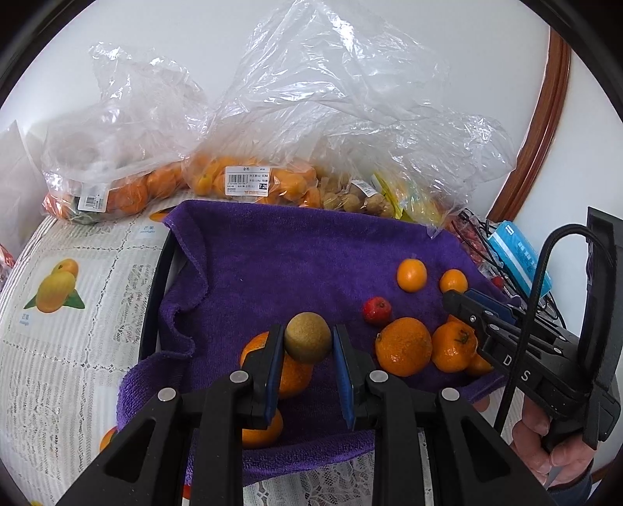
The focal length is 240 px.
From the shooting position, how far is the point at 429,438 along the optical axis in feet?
0.19

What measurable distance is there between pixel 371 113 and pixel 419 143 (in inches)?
4.82

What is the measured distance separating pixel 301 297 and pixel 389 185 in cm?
19.8

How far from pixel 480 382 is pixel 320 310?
0.480ft

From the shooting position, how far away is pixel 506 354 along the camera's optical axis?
0.09 metres

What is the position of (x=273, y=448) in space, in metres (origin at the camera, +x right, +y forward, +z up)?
(-0.016, 0.089, -0.084)

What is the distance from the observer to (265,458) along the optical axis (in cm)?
8.2

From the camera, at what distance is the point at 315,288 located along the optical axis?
0.21m

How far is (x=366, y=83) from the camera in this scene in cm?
10.3

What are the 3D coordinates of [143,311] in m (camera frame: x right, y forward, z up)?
(-0.126, 0.150, -0.032)

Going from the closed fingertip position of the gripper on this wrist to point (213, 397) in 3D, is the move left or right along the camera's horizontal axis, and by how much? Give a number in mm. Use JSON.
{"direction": "left", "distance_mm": 29}

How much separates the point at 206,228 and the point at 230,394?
174mm

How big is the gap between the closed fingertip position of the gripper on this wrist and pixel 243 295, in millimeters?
74

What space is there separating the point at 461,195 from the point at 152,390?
0.29 m

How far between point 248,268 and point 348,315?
0.09 meters

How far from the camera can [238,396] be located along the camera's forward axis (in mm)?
69

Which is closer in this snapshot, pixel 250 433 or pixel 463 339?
pixel 250 433

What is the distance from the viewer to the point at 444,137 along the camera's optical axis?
0.16m

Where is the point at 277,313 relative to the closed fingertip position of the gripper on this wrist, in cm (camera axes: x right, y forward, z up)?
(-2.3, 5.0, 0.2)

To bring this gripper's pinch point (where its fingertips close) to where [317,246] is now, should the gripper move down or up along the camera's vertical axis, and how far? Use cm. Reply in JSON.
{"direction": "up", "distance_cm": 5.9}

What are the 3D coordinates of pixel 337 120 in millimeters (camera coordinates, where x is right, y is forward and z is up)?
(30, 212, 155)

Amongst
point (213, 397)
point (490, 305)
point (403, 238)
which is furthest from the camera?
point (403, 238)

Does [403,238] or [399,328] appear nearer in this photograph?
[399,328]

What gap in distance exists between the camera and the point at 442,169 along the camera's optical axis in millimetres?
197

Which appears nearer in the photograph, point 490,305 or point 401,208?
point 490,305

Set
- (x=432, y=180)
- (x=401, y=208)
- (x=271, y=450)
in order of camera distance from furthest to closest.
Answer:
1. (x=401, y=208)
2. (x=432, y=180)
3. (x=271, y=450)

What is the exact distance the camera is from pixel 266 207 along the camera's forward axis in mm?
222
